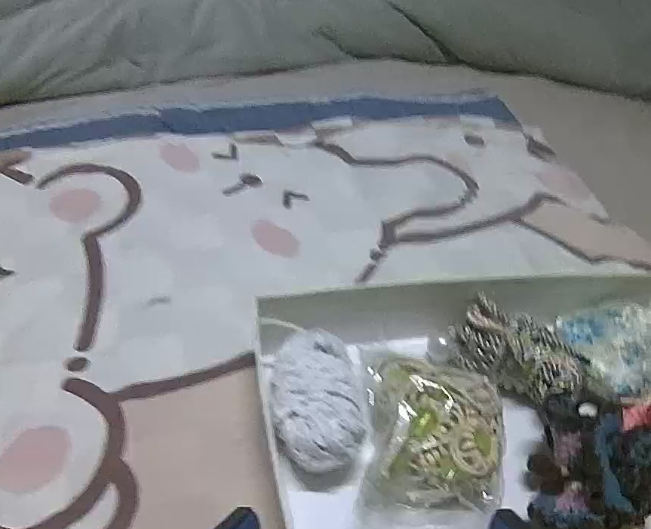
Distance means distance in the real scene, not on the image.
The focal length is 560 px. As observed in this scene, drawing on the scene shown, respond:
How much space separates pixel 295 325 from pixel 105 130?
328 millimetres

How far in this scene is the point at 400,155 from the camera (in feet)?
1.764

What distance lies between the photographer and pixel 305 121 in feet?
1.886

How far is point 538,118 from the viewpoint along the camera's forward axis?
27.65 inches

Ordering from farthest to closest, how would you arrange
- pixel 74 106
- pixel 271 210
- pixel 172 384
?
pixel 74 106 > pixel 271 210 > pixel 172 384

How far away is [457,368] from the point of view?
0.312 m

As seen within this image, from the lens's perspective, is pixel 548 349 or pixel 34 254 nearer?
pixel 548 349

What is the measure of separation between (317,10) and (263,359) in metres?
0.554

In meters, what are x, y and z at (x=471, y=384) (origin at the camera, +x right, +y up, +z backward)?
(0.080, -0.065, -0.299)

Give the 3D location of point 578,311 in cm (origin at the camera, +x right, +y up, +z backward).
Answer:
(18.0, -2.8, -37.5)

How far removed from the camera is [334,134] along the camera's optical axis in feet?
1.795

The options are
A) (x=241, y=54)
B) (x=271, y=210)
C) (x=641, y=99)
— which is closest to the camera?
(x=271, y=210)

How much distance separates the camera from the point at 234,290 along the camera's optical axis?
15.21 inches

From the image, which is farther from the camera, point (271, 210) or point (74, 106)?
point (74, 106)

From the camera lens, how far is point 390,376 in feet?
0.978

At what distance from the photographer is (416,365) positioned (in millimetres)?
306

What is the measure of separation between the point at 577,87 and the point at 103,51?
70.5 cm

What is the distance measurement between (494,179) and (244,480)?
0.381 m

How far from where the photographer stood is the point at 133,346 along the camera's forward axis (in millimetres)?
337

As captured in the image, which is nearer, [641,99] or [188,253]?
[188,253]

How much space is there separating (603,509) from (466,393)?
0.097m

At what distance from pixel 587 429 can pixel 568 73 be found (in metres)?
0.745

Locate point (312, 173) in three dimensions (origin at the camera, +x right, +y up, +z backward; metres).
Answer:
(-0.012, 0.082, -0.502)
